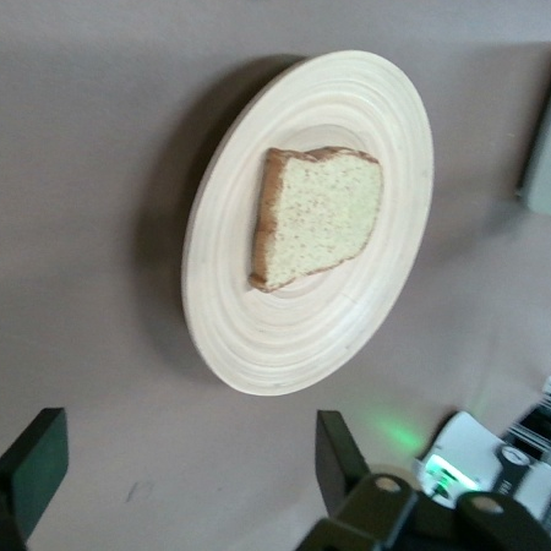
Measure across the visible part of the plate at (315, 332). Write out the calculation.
Physical span ~ 28.9 cm
Edges: (239, 391), (374, 55)
Apparent span = sqrt((374 - 239)**2 + (391 - 55)**2) = 362 px
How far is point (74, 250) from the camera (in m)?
0.31
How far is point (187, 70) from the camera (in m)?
0.32
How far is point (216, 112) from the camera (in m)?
0.34
